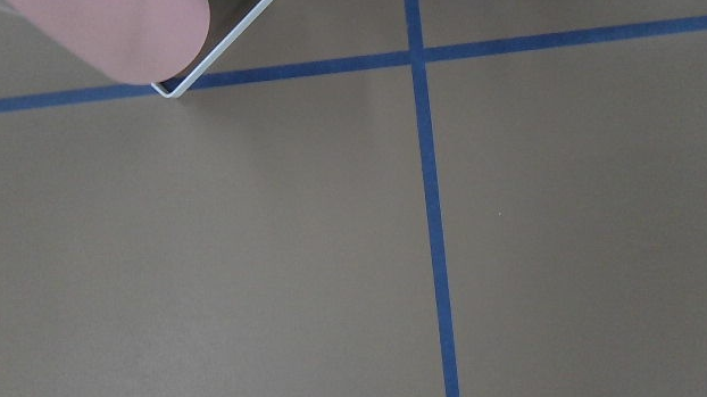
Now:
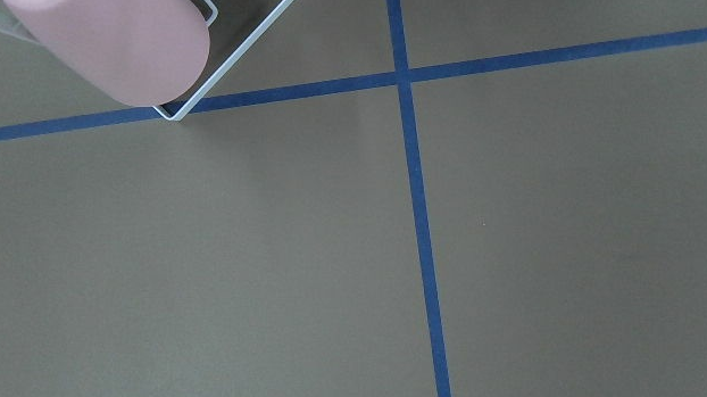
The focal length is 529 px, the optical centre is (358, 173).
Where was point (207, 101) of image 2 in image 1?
[207, 78]
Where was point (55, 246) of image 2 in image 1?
[49, 228]
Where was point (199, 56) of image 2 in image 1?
[198, 30]
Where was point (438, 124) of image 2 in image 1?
[453, 108]
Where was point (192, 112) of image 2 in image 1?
[191, 89]
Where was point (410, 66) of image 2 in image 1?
[426, 45]
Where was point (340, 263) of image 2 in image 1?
[346, 251]
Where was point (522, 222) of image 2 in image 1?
[538, 212]
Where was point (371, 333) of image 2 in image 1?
[377, 324]
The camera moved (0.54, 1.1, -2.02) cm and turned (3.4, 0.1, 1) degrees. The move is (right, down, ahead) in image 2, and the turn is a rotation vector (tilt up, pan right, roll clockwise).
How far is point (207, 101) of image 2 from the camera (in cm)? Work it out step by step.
Match in image 1: (207, 78)
Lens distortion: small
Without the rotation = (207, 78) rotated by (-3.4, -0.1, -1) degrees = (206, 113)
Shift in y = 113 - 101 = 12 px
Pixels from centre = 113 - 173 = -60 px
Depth = (focal length · move down - pixels from centre · move ahead) / shift = (529 · 1.1 - (-60) · (-2.02)) / 12 = (581.9 - 121.2) / 12 = 460.7 / 12 = 38.4 cm
